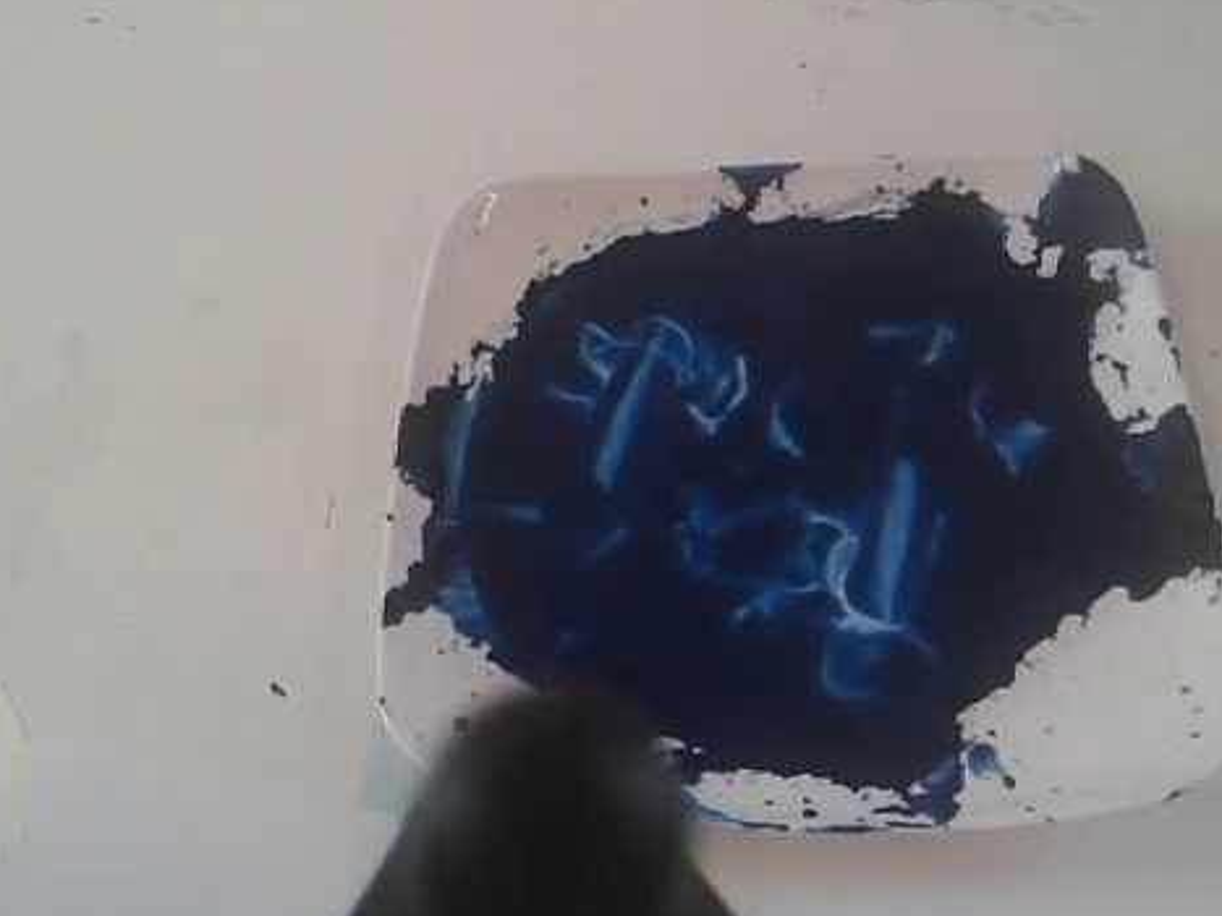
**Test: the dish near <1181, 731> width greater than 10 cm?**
Yes

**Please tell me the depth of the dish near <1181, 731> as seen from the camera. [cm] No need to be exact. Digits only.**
34

